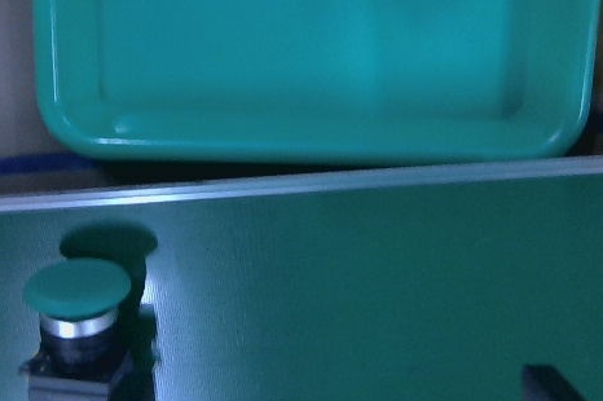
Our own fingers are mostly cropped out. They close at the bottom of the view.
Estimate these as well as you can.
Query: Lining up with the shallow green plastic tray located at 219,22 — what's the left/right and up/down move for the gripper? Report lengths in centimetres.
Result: 4.6 cm left and 11.1 cm up, then it's aligned.
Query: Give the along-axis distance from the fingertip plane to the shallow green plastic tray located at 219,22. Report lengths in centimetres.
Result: Looks like 13.7 cm.
